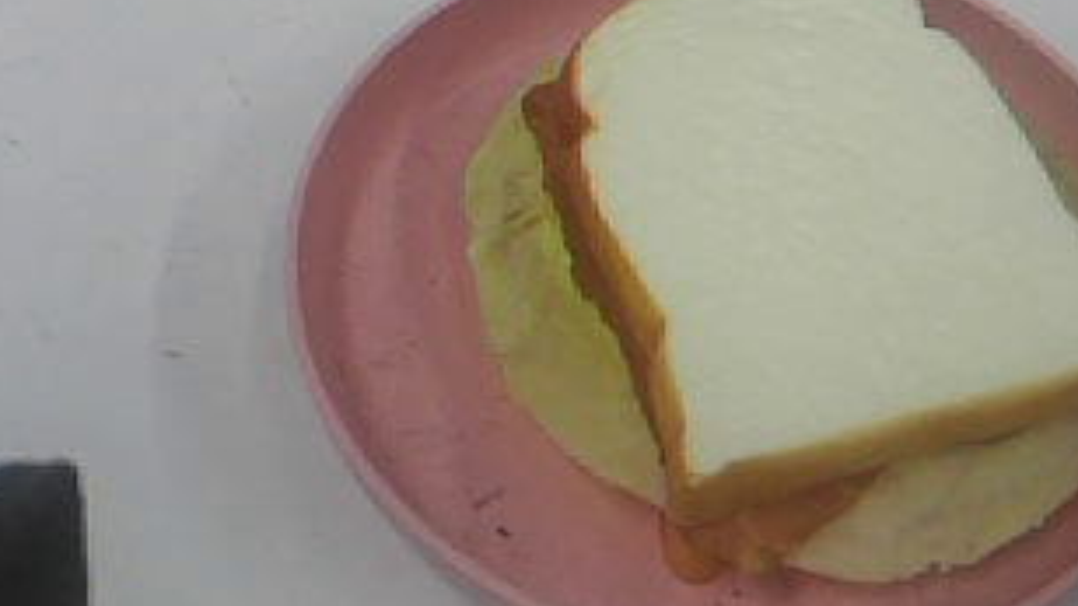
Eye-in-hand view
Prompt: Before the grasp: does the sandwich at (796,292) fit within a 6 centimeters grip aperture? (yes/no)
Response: no

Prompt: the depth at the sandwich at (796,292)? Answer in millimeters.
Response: 368

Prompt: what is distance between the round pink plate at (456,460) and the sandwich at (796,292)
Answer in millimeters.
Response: 87

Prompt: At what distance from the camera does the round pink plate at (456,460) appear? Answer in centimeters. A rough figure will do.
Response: 39

